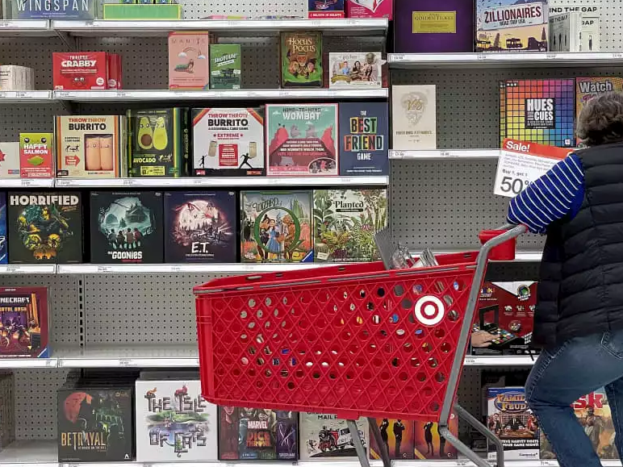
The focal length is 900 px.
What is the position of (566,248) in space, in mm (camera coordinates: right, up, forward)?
(754, -43, 2624)

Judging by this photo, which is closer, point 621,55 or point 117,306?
point 621,55

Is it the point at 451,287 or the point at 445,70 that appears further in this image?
the point at 445,70

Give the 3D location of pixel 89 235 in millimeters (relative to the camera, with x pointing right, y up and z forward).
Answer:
(-919, -10, 3840)

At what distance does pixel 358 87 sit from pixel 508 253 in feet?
4.32

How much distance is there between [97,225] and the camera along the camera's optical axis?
149 inches

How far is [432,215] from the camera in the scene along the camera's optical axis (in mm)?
4126

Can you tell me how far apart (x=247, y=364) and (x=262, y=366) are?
5 cm

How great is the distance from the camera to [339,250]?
3.70 metres

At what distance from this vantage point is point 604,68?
3.98 m

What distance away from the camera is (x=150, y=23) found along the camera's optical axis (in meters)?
3.70

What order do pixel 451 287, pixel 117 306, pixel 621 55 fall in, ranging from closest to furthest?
pixel 451 287, pixel 621 55, pixel 117 306

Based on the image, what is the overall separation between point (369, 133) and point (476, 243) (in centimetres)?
88

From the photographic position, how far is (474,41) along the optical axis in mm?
3683

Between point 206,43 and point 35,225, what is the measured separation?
40.4 inches

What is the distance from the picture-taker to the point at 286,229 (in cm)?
373

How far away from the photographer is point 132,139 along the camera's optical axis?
3793mm

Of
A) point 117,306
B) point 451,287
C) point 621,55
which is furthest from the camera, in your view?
point 117,306

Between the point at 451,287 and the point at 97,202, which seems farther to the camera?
the point at 97,202

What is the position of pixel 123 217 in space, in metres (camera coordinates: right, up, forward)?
(-0.77, 0.07, 3.78)

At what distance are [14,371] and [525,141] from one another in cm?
258

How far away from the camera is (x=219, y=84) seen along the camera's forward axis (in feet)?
12.2

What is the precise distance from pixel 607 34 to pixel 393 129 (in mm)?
1132
